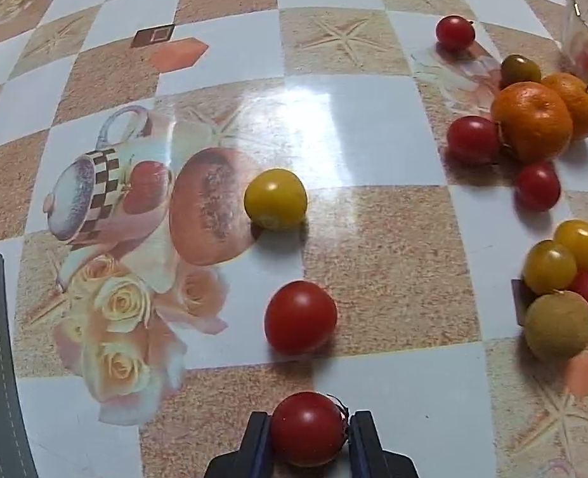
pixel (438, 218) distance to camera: 5.9 in
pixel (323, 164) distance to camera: 6.3 in
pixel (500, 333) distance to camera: 5.1 in
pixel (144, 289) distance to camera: 5.5 in
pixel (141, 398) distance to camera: 4.9 in
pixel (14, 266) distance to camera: 5.8 in
